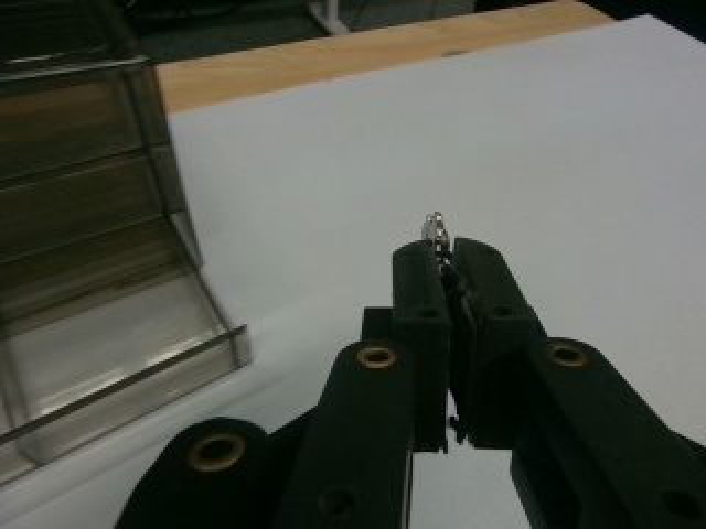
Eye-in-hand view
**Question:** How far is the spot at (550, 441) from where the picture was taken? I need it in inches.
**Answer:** 2.4 in

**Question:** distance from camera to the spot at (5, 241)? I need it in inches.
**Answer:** 7.0 in

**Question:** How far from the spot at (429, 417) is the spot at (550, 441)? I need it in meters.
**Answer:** 0.024 m

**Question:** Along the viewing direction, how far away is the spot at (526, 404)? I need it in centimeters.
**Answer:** 7.2 cm

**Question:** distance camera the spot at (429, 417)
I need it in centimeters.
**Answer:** 8.2 cm

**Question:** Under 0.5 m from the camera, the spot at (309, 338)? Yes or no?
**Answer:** yes

